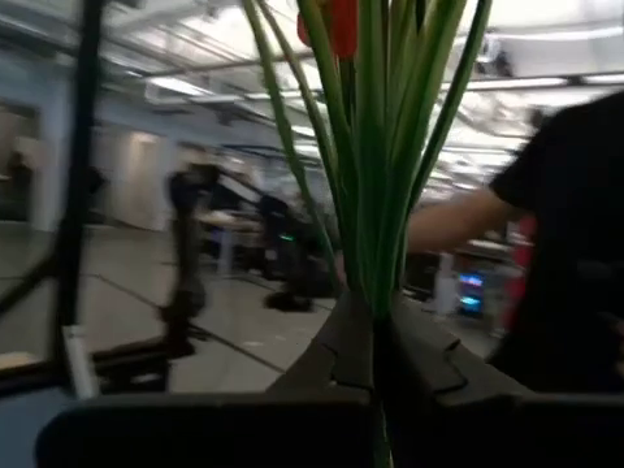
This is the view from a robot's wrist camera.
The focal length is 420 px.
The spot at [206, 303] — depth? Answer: 981 millimeters
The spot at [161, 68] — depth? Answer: 5784 millimeters
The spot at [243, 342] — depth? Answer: 3680 millimeters
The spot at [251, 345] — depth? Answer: 3636 millimeters
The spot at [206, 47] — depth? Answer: 5315 millimeters
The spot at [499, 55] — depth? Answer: 3585 millimeters
